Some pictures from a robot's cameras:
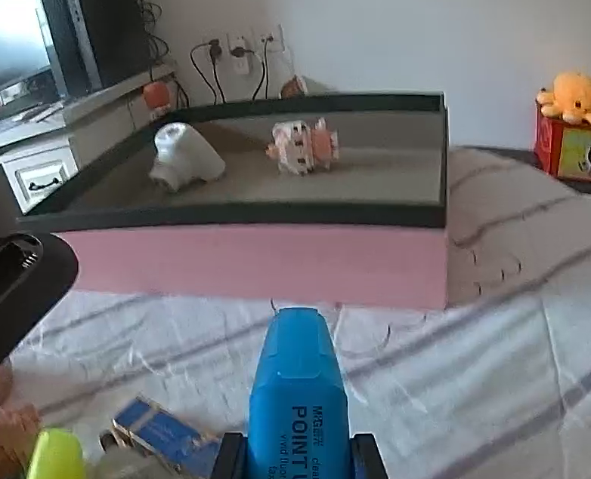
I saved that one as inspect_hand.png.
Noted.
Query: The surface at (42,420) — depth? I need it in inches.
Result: 7.4 in
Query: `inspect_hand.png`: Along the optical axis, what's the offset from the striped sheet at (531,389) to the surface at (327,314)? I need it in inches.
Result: 2.5 in
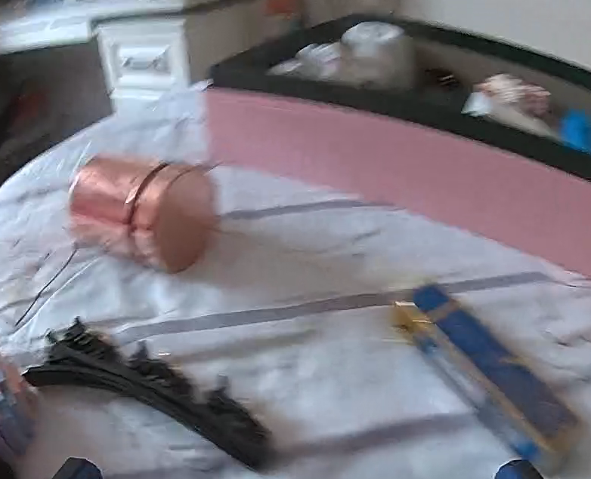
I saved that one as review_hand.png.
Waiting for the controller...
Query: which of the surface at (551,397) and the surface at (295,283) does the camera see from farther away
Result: the surface at (295,283)
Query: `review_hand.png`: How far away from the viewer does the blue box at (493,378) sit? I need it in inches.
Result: 5.1 in
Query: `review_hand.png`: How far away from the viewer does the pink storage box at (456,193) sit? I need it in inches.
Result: 8.1 in
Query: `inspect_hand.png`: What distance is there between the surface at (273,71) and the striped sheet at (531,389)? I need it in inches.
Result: 50.4 in
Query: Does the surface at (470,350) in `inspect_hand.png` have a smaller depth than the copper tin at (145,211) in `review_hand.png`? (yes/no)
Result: no
